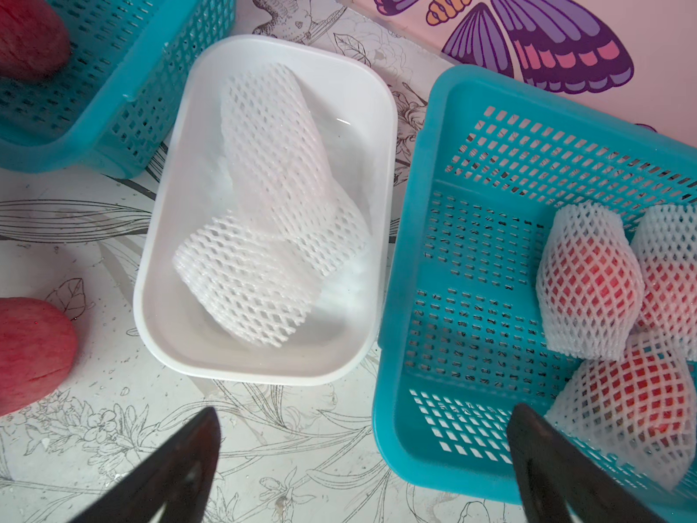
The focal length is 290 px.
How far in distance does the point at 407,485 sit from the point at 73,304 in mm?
313

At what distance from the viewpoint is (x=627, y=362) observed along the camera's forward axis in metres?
0.240

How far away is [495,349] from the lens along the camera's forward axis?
28.3 centimetres

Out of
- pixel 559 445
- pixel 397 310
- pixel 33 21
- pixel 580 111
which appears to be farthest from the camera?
pixel 33 21

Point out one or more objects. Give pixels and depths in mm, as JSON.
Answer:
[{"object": "white tray", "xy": [152, 289], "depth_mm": 206}]

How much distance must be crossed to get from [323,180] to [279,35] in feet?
0.622

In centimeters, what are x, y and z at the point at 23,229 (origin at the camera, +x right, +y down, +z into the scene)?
(-26.6, -2.5, 25.7)

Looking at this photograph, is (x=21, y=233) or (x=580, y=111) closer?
(x=580, y=111)

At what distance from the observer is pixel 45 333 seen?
0.219 metres

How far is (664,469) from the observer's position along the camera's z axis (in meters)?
0.204

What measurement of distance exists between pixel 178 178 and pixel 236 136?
0.171ft

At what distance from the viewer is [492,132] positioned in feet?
0.797

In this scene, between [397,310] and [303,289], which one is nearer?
[397,310]

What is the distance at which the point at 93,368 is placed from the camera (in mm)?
246

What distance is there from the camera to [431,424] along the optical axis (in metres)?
0.203

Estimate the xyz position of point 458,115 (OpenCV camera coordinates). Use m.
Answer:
(0.090, -0.111, 0.232)

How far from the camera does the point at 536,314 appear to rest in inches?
11.58

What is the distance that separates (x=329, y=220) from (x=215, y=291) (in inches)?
3.87
